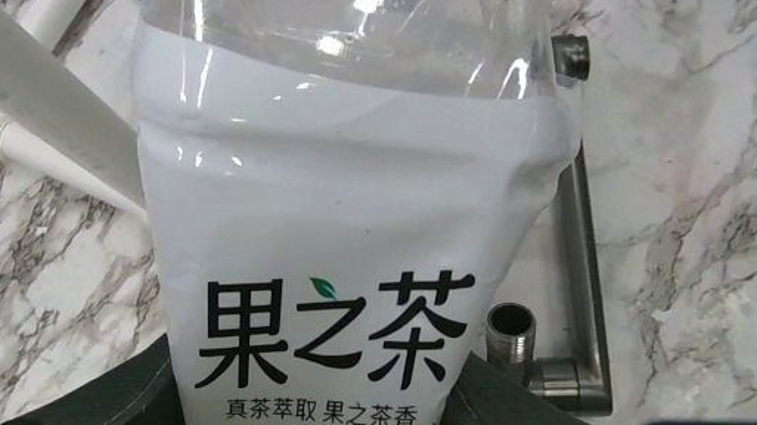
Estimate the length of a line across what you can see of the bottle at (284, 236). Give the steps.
Real size ≈ 5.3 cm
Endpoints: (153, 238), (523, 233)
Size in the image = sqrt((523 - 153)^2 + (238 - 233)^2) = 370 px
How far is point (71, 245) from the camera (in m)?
0.359
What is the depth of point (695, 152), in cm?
29.5
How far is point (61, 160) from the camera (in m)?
0.345
